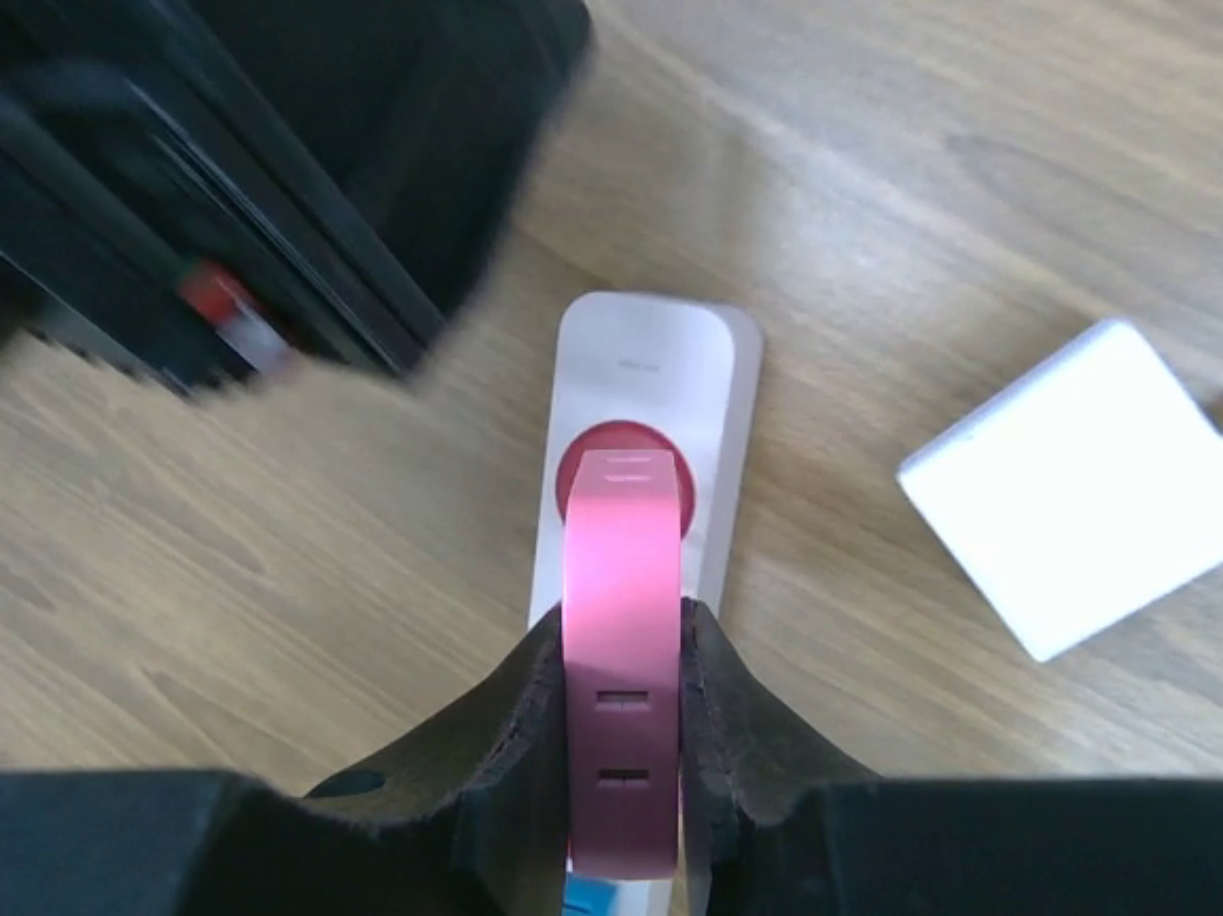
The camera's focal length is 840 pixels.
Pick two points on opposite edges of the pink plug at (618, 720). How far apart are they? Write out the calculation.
Physical span: about 7.0 cm
Edges: (616, 879), (623, 448)
Span in the image = sqrt((623 - 616)^2 + (879 - 448)^2) = 431 px
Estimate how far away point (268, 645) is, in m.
0.300
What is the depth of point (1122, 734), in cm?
21.2
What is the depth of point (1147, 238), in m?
0.187
